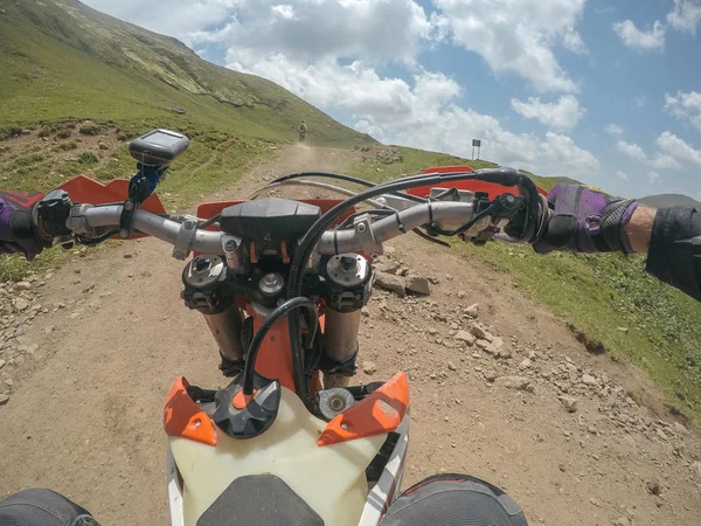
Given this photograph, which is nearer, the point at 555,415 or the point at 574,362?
the point at 555,415

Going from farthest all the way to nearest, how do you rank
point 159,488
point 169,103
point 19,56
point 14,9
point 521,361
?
point 14,9
point 169,103
point 19,56
point 521,361
point 159,488

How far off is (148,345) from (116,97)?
3457 centimetres

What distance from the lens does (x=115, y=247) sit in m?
8.27

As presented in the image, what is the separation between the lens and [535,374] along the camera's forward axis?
6.23 metres

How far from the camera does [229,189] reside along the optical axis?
13.7 m

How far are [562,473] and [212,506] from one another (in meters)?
4.55

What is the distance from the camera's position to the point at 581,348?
7.46 m

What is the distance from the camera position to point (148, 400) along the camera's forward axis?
495cm

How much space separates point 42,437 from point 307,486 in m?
4.34

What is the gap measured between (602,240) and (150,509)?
13.0 feet

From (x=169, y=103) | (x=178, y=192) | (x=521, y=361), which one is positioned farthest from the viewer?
(x=169, y=103)

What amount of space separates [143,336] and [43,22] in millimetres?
98739

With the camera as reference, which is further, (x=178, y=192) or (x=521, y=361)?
(x=178, y=192)

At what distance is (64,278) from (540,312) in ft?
25.8

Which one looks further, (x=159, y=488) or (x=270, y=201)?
(x=159, y=488)

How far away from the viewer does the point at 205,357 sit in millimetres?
5609

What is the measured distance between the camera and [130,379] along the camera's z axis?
5234 mm

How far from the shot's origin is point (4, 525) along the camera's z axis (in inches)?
60.9

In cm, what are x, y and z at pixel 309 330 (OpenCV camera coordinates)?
(-19, 31, 213)

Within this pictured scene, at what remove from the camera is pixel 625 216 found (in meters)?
1.83

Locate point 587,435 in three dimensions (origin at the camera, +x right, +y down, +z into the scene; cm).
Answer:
(281, 204, 549)

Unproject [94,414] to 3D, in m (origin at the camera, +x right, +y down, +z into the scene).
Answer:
(-2.65, 1.56, 4.78)
